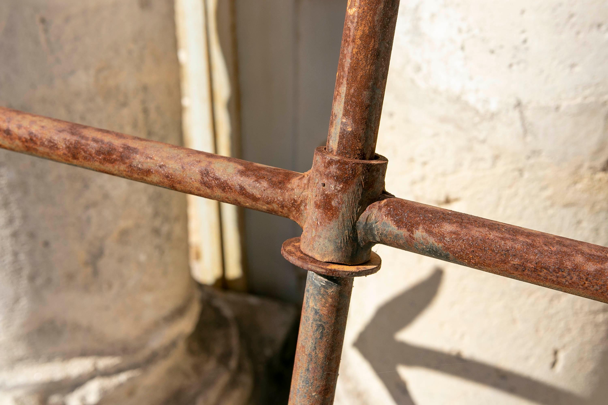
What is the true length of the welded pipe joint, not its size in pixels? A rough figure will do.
Approx. 5 centimeters.

